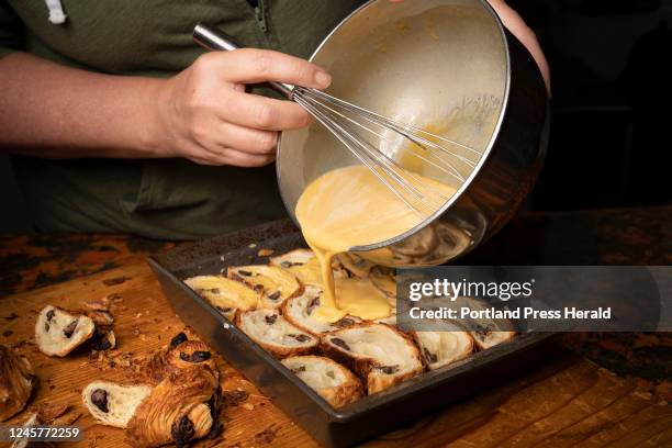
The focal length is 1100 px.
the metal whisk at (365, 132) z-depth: 37.3 inches.
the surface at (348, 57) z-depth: 36.1 inches.
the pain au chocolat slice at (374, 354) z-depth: 34.2 inches.
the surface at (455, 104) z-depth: 35.6 inches.
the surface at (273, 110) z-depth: 33.7 inches.
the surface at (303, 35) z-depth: 40.9 inches.
